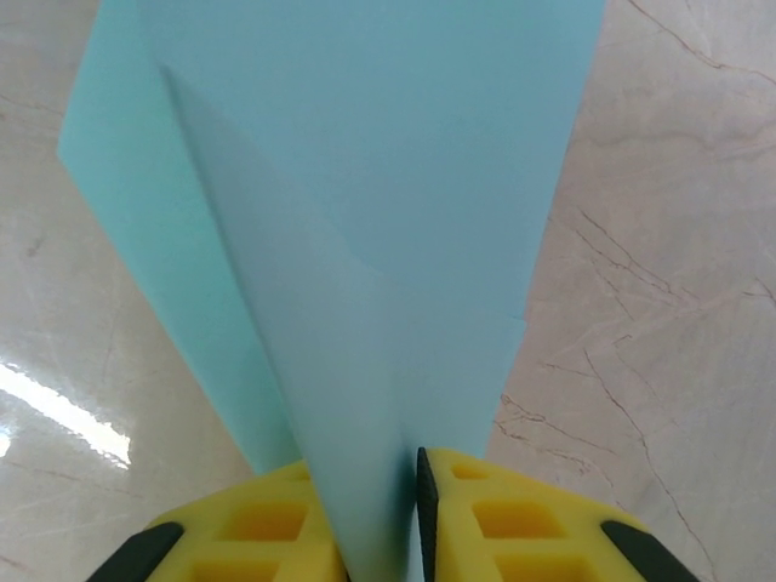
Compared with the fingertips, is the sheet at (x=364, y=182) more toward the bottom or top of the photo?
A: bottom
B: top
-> B
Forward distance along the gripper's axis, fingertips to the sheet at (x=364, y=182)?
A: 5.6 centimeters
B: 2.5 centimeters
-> B
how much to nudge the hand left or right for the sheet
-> 0.5 centimeters to the left
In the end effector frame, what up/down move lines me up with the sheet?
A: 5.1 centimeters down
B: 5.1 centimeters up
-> B
